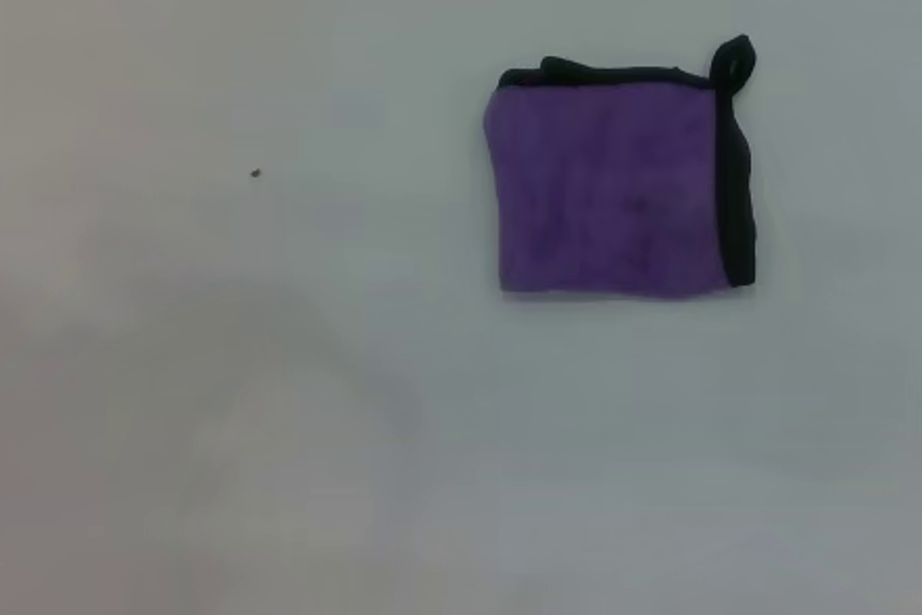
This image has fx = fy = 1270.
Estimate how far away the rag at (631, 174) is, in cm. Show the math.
Actual size: about 11.7 cm
Edge pixels: (494, 189), (749, 163)
Size in pixels = sqrt((749 - 494)^2 + (189 - 163)^2) = 256 px
Depth = focal length * actual size / size in pixels = 1270 * 11.7 / 256 = 58.0 cm
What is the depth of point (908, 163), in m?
0.587
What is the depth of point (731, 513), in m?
0.498
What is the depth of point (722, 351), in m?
0.535
